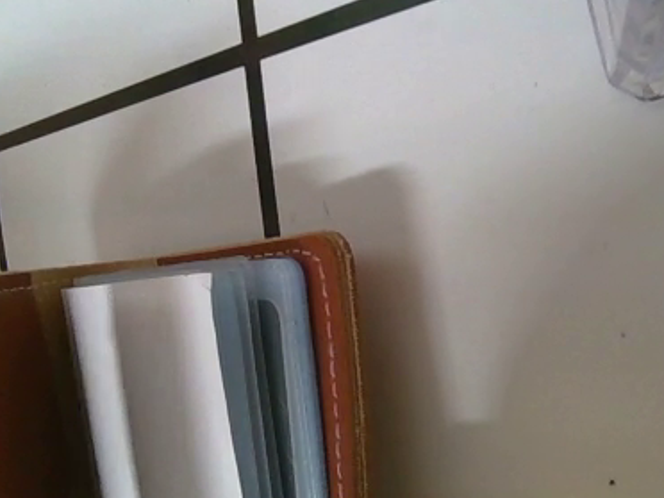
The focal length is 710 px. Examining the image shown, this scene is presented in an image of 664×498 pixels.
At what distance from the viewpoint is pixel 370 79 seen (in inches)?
4.43

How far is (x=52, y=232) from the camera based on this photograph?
0.575 ft

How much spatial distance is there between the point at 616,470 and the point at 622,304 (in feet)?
0.074

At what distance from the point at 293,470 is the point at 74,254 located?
9.2 centimetres

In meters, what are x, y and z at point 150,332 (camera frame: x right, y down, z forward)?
(-0.030, 0.014, 0.118)

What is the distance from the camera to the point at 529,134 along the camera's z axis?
9.6 cm

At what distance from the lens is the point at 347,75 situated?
0.115m

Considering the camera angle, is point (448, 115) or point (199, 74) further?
point (199, 74)

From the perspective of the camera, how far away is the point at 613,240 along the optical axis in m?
0.089

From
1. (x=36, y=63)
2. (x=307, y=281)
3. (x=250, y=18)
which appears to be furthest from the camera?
(x=36, y=63)

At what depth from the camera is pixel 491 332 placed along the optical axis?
3.99 inches

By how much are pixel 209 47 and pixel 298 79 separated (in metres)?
0.023

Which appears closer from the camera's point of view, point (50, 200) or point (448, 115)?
point (448, 115)

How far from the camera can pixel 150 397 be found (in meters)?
0.120

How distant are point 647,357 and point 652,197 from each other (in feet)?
0.067

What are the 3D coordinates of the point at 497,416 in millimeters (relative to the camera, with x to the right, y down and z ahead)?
(24, 25, 102)

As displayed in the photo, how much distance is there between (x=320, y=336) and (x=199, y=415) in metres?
0.026

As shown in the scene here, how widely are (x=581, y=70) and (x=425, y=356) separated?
0.155ft

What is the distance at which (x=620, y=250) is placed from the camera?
8.9 cm

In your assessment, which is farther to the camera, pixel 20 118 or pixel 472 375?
pixel 20 118

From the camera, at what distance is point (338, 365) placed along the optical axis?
10.0cm

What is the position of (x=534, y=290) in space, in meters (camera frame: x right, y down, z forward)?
(0.028, 0.006, 0.097)

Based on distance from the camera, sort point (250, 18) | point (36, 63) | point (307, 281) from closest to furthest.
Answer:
point (307, 281) → point (250, 18) → point (36, 63)
